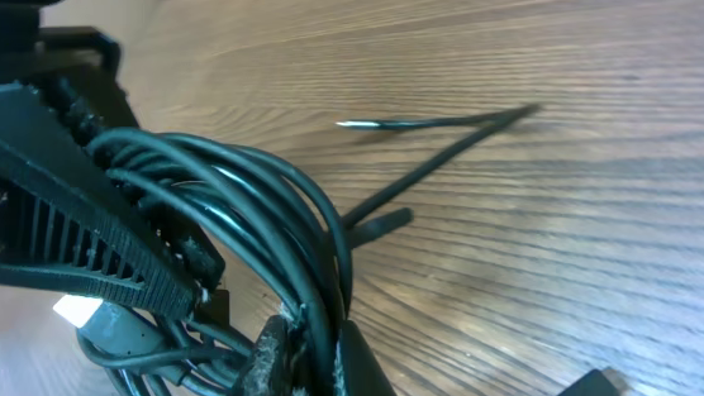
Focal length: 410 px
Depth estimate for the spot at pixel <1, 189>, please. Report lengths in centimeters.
Roughly 10.5 cm.
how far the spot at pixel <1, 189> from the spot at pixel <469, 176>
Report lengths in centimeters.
Around 22.4 cm, point to point.
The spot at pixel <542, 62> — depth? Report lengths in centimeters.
That's 26.0 cm.
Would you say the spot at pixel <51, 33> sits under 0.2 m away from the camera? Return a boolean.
true
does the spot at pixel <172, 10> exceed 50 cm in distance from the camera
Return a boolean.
true
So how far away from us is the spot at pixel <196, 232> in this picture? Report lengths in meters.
Its depth is about 0.126 m.
